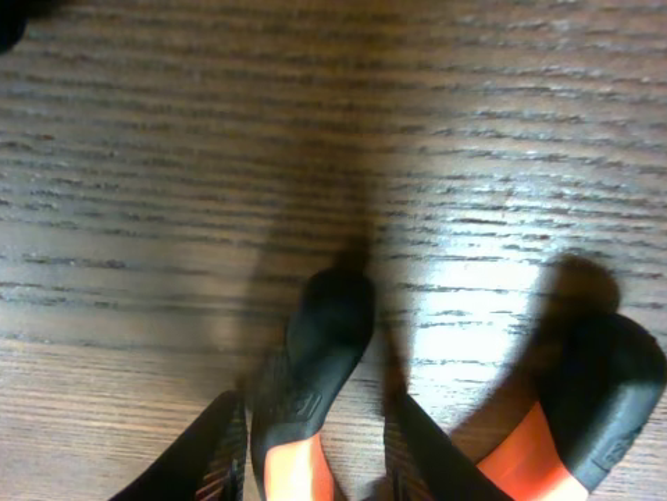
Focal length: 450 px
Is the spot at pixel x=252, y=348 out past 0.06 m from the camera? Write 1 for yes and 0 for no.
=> 1
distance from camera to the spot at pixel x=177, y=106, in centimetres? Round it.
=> Estimated at 6 cm.
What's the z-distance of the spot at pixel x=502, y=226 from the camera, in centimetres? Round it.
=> Close to 7 cm.
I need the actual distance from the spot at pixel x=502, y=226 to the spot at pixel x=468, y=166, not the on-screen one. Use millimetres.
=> ~12 mm
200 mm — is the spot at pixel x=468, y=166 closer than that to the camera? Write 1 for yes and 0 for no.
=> 1
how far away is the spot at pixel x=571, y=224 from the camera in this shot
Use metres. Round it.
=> That's 0.07 m.
